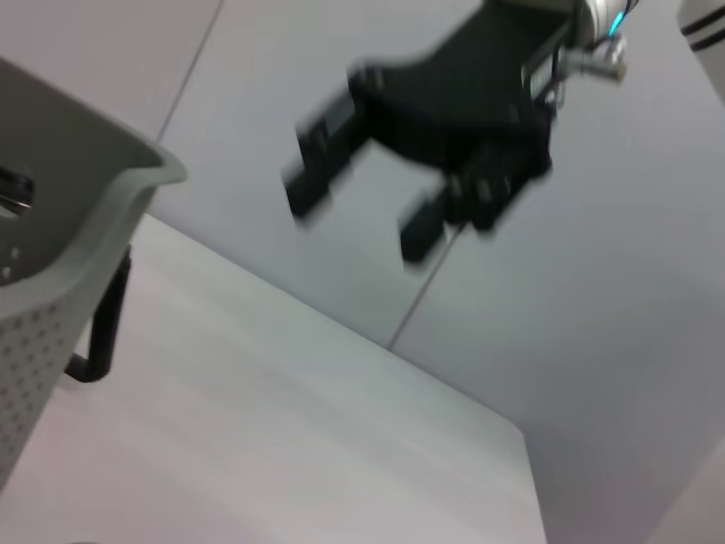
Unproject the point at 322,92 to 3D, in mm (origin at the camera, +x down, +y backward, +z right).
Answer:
(-228, -850, -40)

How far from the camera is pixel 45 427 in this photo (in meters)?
0.410

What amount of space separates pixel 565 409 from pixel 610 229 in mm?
229

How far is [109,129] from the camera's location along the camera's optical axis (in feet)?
0.993

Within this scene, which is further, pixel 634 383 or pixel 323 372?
pixel 634 383

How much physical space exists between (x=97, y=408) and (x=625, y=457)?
65.9 cm

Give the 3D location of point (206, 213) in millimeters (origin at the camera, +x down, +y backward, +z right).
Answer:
(-83, -900, -193)

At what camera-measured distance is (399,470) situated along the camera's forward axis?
0.587 m

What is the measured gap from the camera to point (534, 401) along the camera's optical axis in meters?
0.868

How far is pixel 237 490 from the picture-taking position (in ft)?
1.464

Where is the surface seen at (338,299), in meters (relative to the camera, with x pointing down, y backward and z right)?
(0.029, -0.889, -0.022)

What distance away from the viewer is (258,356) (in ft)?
2.165

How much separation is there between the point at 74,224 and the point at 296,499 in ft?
0.828

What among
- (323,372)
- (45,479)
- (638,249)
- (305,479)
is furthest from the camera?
(638,249)

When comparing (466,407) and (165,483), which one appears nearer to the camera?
(165,483)

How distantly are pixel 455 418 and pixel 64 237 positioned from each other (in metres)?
0.558

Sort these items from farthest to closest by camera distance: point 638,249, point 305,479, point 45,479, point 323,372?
point 638,249 > point 323,372 > point 305,479 > point 45,479

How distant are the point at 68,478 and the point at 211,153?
0.575 m

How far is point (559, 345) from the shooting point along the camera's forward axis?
851 millimetres

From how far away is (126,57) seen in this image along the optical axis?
2.897 ft

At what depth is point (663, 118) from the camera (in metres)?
0.793

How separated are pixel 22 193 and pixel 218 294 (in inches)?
14.53

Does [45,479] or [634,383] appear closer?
[45,479]
